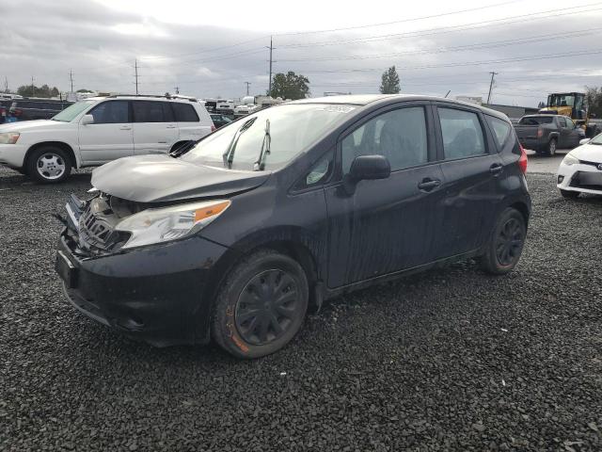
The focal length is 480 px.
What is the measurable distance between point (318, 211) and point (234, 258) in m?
0.65

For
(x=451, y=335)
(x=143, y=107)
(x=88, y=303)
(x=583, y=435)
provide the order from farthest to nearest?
1. (x=143, y=107)
2. (x=451, y=335)
3. (x=88, y=303)
4. (x=583, y=435)

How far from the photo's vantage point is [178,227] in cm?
264

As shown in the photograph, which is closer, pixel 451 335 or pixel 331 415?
pixel 331 415

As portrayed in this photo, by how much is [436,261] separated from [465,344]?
817mm

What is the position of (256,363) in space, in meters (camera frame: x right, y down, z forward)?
(-0.28, 0.85, 2.96)

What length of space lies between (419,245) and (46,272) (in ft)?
11.0

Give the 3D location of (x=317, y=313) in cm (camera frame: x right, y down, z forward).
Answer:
(13, 67, 368)

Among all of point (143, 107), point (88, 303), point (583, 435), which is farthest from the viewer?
point (143, 107)

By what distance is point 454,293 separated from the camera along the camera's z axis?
418 centimetres

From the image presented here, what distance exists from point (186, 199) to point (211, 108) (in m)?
41.1

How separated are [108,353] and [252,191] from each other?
4.49 feet

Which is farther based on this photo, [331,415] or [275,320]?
[275,320]

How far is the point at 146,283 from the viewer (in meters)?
2.56

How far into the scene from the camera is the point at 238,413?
248cm

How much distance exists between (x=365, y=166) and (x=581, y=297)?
2.54m

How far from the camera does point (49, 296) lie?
3.86 m

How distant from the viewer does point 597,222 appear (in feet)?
23.9

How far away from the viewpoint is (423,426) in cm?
242

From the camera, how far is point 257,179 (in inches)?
115

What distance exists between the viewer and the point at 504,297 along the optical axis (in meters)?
4.16

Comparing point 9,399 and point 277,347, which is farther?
point 277,347

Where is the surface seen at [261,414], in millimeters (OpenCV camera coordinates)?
(-207, 975, 2477)
